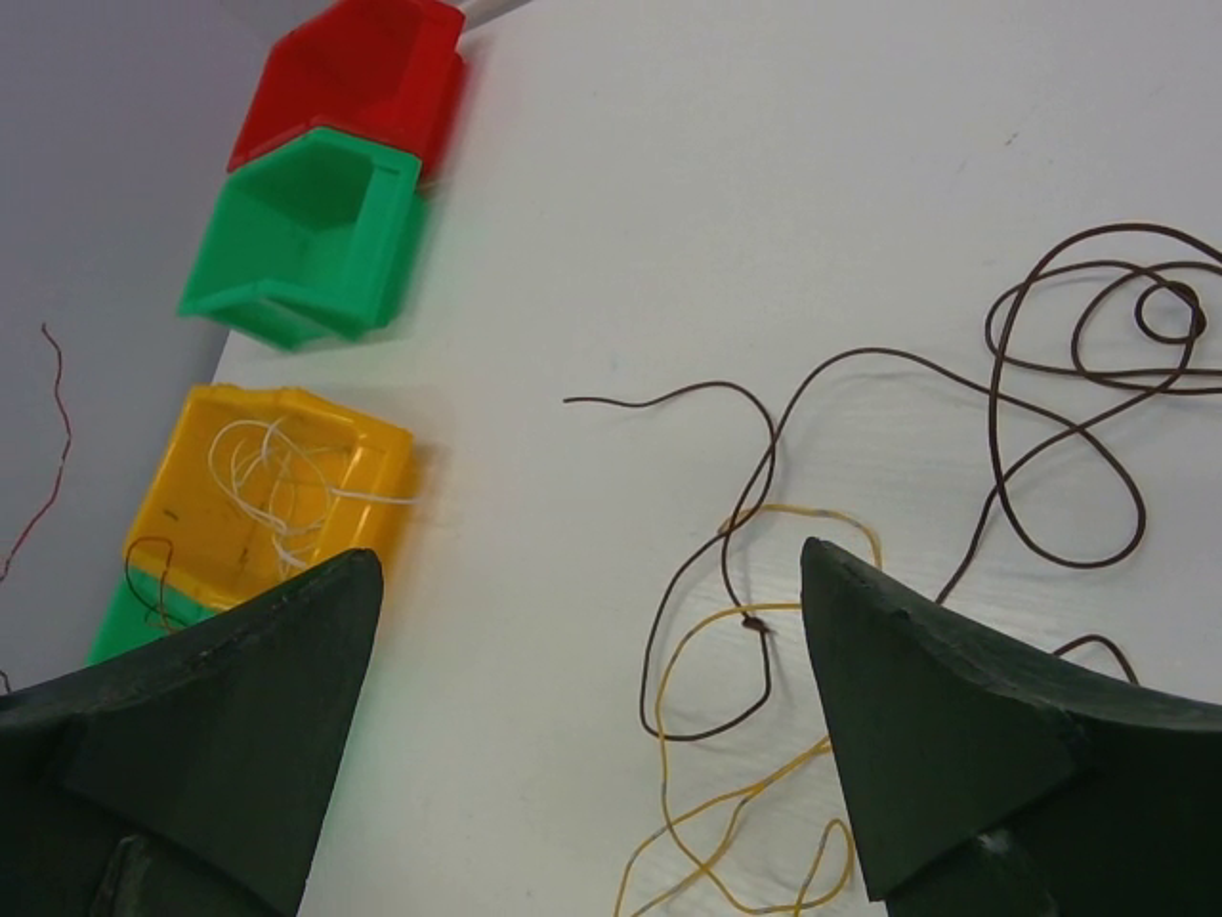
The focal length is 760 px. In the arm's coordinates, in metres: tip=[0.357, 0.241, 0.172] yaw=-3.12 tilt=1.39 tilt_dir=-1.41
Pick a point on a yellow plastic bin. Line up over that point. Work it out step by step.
Yellow plastic bin: pixel (354, 457)
Spot straight below the gripper: (865, 675)
Error right in the picture ≈ -0.240 m
Error up in the picture ≈ 0.140 m
Picture right, in the arm's axes = (cos(yaw), sin(yaw)) = (cos(-3.12), sin(-3.12)) = (-1.000, -0.022)
Picture up, in the arm's axes = (-sin(yaw), cos(yaw)) = (0.022, -1.000)
Move = error right * picture right + error up * picture up = -0.240 * (-1.000, -0.022) + 0.140 * (0.022, -1.000) = (0.243, -0.135) m
New position = tip + move = (0.357, 0.241) + (0.243, -0.135) = (0.600, 0.106) m
Length of the move = sqrt(0.243^2 + (-0.135)^2) = 0.278 m
Already lined up (within 0.02 m)? 0.278 >= 0.02, so no
